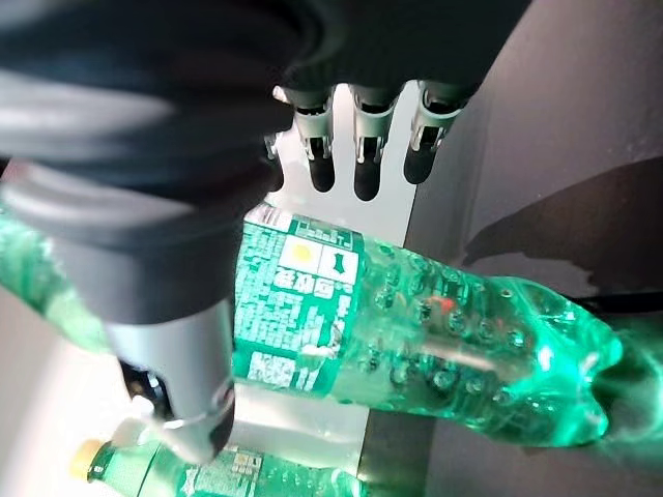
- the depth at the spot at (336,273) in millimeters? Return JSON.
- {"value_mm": 85}
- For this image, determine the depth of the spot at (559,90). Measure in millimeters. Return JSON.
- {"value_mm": 163}
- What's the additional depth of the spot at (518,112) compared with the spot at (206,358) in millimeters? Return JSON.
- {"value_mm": 123}
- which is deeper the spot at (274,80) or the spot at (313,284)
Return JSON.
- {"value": "spot at (313,284)"}
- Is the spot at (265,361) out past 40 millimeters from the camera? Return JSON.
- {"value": true}
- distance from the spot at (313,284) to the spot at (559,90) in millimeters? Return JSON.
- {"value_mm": 173}
